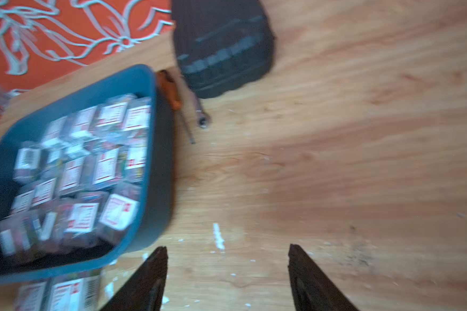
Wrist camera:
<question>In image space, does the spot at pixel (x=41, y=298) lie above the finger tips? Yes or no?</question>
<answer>No</answer>
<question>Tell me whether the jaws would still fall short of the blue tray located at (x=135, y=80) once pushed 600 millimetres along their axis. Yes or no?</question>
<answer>No</answer>
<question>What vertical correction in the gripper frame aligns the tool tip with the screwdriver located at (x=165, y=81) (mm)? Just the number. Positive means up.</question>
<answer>54</answer>
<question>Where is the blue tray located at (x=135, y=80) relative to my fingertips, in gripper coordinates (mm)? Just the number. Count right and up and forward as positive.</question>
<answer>[-152, 58, 241]</answer>
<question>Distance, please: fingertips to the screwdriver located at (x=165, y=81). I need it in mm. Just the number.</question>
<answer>296</answer>
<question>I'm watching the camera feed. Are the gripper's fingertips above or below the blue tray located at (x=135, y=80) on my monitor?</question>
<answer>Below</answer>
